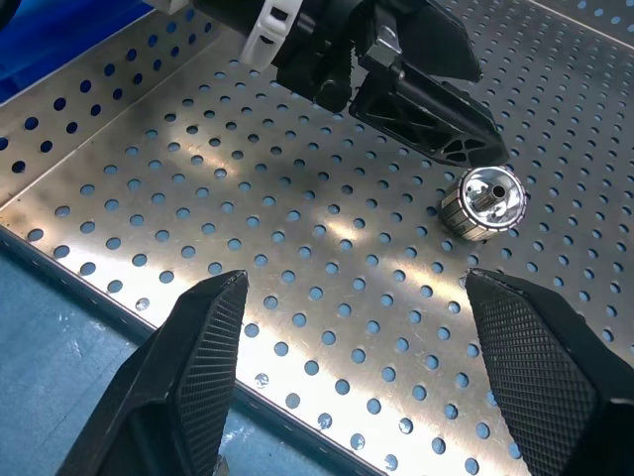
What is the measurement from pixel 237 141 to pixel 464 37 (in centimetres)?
12.9

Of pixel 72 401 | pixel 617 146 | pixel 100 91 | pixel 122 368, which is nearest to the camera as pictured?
pixel 122 368

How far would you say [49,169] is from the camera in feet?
0.65

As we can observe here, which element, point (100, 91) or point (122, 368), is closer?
point (122, 368)

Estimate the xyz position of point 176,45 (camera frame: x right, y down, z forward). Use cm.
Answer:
(-8.1, -11.6, 23.5)

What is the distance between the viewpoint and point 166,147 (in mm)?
218

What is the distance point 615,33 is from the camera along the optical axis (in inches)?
14.65

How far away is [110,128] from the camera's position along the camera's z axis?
218mm

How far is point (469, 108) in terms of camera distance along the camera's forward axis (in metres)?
0.16

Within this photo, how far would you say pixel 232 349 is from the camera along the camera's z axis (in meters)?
0.09

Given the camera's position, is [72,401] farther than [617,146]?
No

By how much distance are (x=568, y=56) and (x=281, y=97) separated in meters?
0.27

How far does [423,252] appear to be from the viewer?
0.21m

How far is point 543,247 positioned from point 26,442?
0.27 meters

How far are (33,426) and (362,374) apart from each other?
0.450 feet

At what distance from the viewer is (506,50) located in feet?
1.07

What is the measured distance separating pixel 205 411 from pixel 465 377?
0.15m

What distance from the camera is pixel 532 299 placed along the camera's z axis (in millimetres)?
78

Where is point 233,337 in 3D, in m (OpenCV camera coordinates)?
(-0.018, 0.024, 0.092)

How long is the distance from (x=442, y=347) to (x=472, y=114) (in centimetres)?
10.9

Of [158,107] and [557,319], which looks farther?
[158,107]

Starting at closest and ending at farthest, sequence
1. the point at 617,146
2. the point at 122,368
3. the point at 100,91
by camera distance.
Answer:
the point at 122,368, the point at 100,91, the point at 617,146

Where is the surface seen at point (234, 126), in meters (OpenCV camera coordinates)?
(-0.046, -0.067, 0.237)
